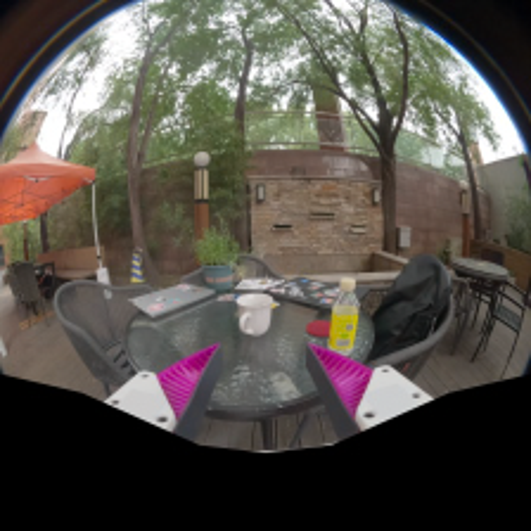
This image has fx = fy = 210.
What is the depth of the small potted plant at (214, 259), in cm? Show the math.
True size ≈ 17.2 cm
Edge pixels: (197, 259), (235, 259)
Size in the image = 235 - 197 = 38 px
Distance from the camera = focal length × true size / size in the image = 210 × 17.2 / 38 = 95.1 cm
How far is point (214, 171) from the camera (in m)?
2.949
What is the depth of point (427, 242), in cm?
371.6
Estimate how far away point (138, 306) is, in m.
0.636
